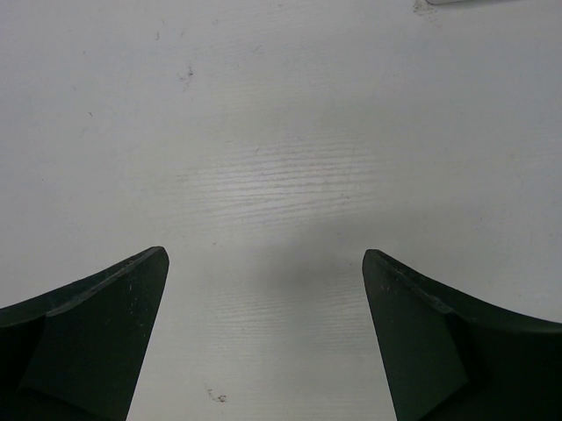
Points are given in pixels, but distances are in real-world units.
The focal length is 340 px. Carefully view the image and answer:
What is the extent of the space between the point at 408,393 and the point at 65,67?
0.352 m

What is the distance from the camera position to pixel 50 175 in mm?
301

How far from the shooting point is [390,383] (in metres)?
0.116

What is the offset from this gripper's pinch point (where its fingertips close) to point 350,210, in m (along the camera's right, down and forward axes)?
(0.064, -0.022, 0.123)

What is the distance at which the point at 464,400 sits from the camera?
72 millimetres

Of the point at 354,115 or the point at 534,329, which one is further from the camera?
the point at 354,115

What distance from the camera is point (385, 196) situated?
270 mm

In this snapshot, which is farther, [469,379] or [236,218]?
[236,218]

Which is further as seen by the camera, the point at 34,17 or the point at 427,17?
the point at 34,17

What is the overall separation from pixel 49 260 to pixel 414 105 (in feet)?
1.101

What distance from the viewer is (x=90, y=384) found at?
9.0 centimetres

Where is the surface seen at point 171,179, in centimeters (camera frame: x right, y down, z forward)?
(-8.9, -3.1, 28.8)

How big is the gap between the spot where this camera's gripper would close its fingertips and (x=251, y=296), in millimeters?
142

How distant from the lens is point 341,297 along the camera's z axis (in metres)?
0.275

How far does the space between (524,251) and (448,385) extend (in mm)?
237

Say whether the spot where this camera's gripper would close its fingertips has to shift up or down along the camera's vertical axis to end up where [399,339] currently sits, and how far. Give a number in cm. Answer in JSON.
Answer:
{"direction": "down", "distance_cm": 2.2}

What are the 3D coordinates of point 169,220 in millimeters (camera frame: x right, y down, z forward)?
(-91, 4, 289)

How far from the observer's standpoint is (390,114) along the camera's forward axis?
0.269m

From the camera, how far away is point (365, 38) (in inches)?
10.64

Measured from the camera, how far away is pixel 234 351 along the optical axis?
0.284 m

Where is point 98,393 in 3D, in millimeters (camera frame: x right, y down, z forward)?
(-50, 50, 95)

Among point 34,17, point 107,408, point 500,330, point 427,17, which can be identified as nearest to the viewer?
point 500,330

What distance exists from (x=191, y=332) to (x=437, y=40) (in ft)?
1.009

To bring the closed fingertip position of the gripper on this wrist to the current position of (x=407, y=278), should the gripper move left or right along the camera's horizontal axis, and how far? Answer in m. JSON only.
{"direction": "right", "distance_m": 0.045}

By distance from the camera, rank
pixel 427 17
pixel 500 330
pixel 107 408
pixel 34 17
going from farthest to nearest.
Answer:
pixel 34 17 > pixel 427 17 > pixel 107 408 > pixel 500 330

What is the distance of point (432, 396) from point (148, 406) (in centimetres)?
28.4

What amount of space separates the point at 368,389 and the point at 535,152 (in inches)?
8.87
